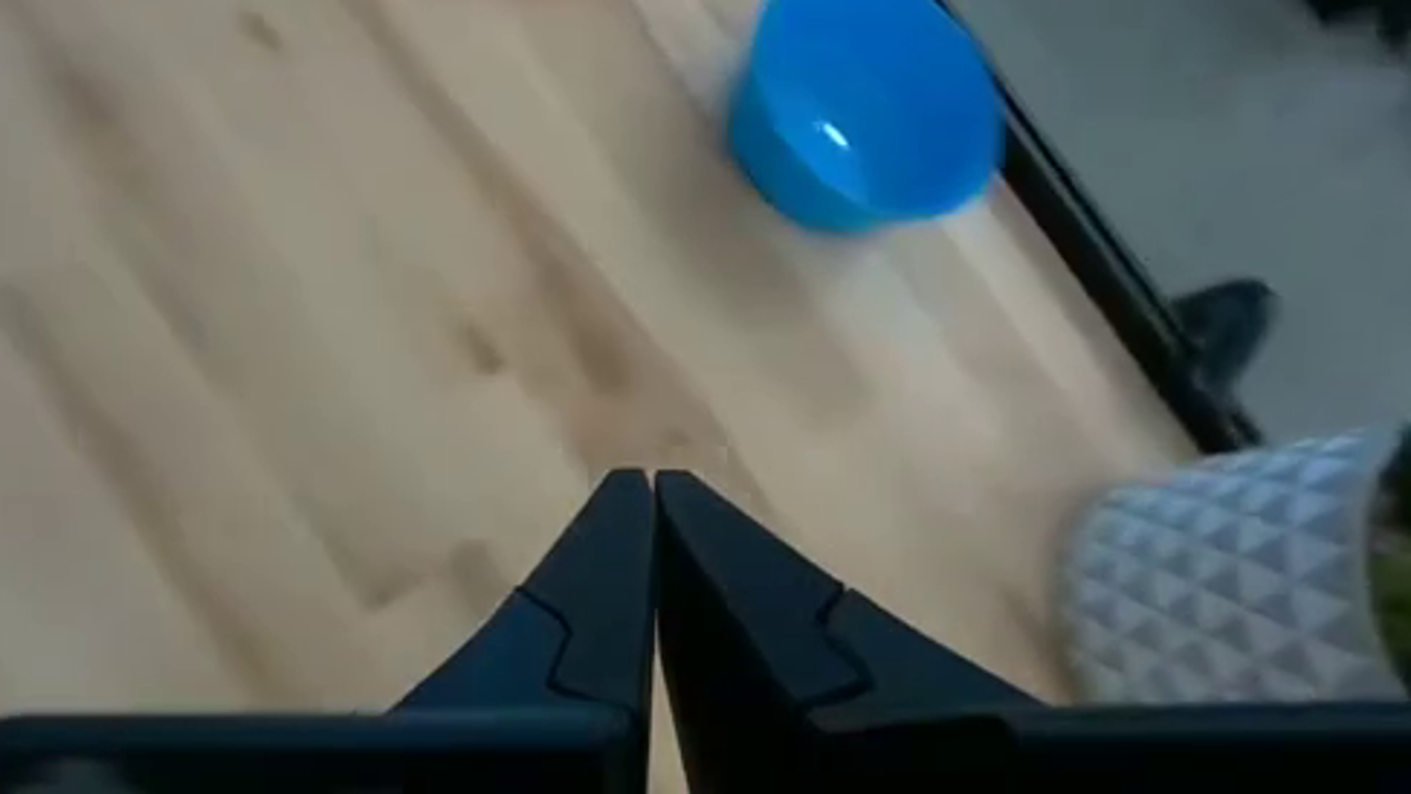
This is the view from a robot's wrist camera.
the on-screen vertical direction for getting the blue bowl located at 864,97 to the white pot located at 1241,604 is down
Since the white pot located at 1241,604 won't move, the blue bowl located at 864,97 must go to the right in the image to meet it.
